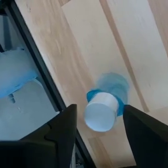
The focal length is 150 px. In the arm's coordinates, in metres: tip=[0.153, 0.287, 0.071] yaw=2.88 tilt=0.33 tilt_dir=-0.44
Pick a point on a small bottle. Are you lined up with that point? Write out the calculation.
Small bottle: pixel (104, 107)
Where the gripper would land: (100, 110)
Offset right in the image: about 0.003 m
Offset up in the image: about 0.005 m
Image right, in the arm's axes = (cos(yaw), sin(yaw)) = (cos(2.88), sin(2.88)) = (-0.966, 0.259)
Image up, in the arm's axes = (-sin(yaw), cos(yaw)) = (-0.259, -0.966)
Move = offset right * image right + offset up * image up = 0.003 * (-0.966, 0.259) + 0.005 * (-0.259, -0.966) = (-0.004, -0.004) m
New position = tip + move = (0.153, 0.287) + (-0.004, -0.004) = (0.149, 0.283) m
Length of the move = sqrt((-0.004)^2 + (-0.004)^2) = 0.006 m
Lined up (within 0.02 m)? 0.006 < 0.02, so yes
